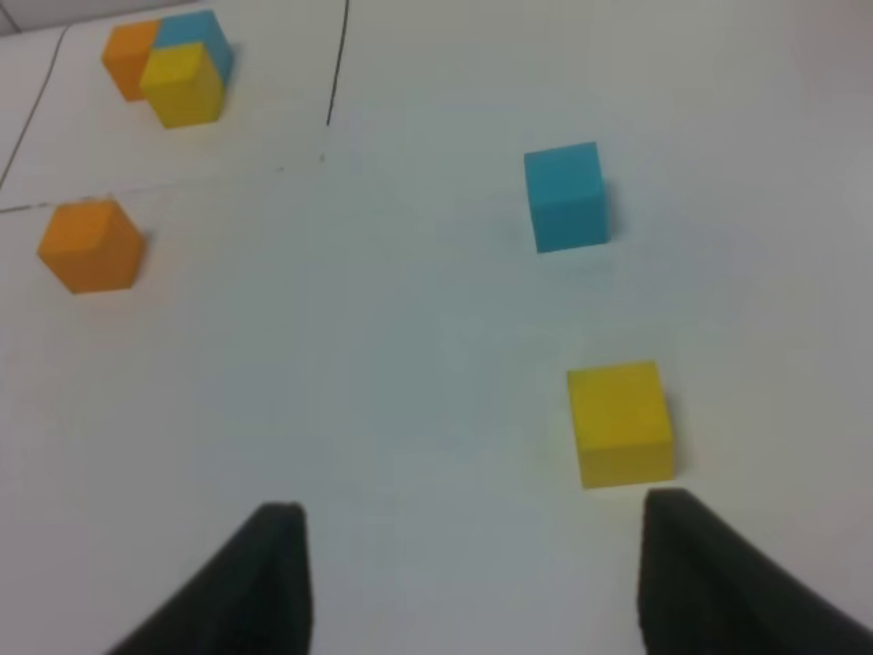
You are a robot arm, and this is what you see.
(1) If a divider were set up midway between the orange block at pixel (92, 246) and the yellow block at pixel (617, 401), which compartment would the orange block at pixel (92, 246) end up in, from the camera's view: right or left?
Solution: left
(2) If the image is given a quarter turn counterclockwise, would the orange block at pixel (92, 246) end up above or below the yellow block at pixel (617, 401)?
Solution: below
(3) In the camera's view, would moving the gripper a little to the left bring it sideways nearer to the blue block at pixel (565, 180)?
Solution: no
